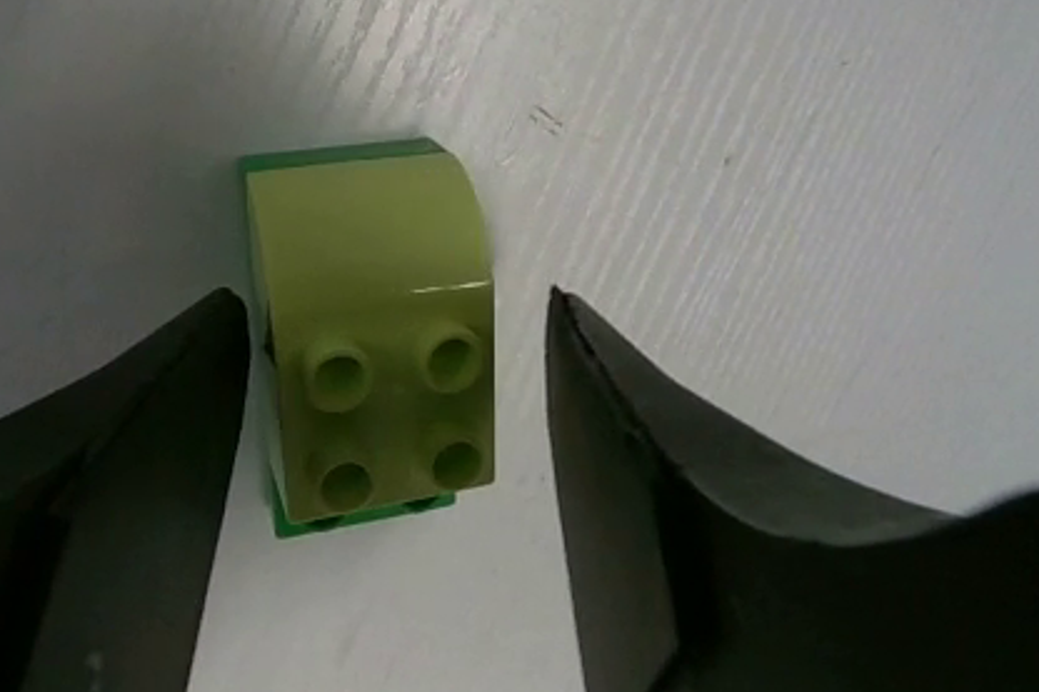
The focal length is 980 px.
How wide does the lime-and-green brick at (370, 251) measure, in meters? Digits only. 0.032
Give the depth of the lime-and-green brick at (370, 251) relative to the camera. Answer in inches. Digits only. 5.3
